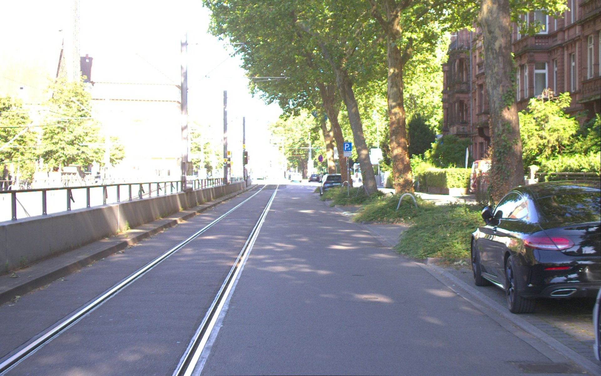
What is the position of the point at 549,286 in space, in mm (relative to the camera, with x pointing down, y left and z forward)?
(1023, -2531, 10814)

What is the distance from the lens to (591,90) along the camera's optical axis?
51.7 m

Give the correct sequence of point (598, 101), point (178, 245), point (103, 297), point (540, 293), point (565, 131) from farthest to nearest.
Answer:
point (598, 101) > point (565, 131) > point (178, 245) > point (103, 297) > point (540, 293)

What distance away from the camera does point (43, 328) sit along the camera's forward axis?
10.6m

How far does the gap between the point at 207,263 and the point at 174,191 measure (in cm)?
1761

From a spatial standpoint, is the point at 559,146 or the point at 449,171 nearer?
the point at 559,146

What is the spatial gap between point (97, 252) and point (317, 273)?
4.35 metres

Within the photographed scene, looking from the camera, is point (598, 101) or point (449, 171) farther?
point (449, 171)

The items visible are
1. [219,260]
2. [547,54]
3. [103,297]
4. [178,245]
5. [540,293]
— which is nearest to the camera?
[540,293]

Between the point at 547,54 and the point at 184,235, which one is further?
the point at 547,54

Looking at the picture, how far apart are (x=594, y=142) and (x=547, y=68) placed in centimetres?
2582

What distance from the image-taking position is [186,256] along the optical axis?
19.7 m

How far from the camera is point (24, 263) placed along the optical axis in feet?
49.6

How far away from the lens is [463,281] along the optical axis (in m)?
15.3

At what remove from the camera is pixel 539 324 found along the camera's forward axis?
11170 millimetres

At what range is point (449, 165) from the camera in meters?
77.2

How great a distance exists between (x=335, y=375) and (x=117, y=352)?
1940 mm

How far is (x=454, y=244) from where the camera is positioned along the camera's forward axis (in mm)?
17919

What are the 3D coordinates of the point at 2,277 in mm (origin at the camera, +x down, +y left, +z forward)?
(1200, 3838, 13896)

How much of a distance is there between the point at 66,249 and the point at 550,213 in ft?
31.1

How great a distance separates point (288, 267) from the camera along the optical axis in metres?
17.3

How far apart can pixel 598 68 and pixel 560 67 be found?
11534 mm

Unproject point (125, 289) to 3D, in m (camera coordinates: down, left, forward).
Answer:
(1.37, 2.27, 14.11)
